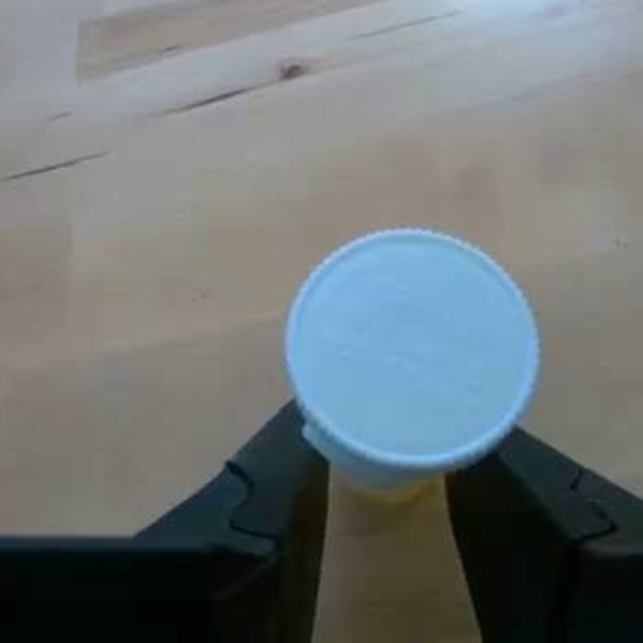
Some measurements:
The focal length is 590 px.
### need width of the white cap at (412, 343)
Answer in a sentence.
To fit around the white cap at (412, 343), the fingers should spread 0.027m.

